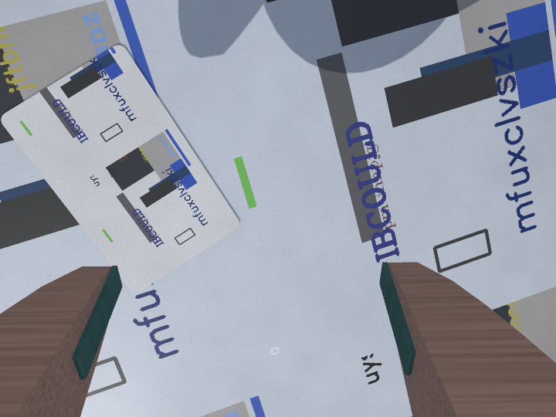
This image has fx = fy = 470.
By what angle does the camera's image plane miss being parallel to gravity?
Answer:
75°
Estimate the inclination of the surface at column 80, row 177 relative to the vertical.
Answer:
90°
